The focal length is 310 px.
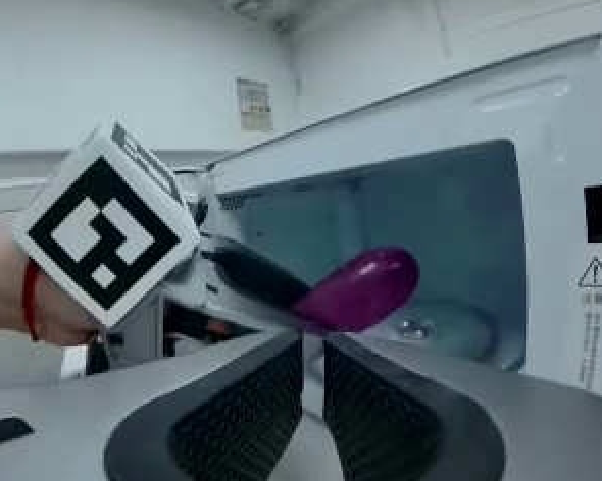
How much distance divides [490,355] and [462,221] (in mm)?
183

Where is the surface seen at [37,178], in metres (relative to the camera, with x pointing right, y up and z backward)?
(-1.695, 0.325, -1.614)

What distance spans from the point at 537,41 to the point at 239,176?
279.3cm

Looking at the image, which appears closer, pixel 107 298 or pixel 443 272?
pixel 107 298

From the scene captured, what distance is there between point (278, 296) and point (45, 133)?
2.201 meters

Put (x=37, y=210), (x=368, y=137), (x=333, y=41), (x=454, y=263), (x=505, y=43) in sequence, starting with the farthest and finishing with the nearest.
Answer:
(x=333, y=41)
(x=505, y=43)
(x=454, y=263)
(x=368, y=137)
(x=37, y=210)

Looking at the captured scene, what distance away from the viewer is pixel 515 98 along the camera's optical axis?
0.324 feet

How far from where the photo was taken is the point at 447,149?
0.129m

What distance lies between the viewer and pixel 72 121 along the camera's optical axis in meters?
1.680

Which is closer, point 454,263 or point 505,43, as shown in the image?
point 454,263

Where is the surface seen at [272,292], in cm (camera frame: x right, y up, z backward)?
(-2.3, -4.2, -24.9)

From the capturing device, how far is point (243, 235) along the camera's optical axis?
0.354m

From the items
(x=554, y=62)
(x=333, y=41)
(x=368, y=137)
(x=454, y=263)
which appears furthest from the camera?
(x=333, y=41)

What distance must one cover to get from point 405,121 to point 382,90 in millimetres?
2906

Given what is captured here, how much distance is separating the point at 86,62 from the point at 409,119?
2473 millimetres

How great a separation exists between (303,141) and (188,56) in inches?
106.51

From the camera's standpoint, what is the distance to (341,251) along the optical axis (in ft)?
1.589

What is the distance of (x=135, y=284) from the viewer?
137mm

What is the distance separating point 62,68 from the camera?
156.0 centimetres

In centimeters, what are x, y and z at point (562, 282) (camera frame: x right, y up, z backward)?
(10.3, -2.1, -10.3)

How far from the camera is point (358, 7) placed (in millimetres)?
2487

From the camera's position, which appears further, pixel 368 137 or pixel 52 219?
pixel 368 137

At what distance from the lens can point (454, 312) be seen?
13.56 inches
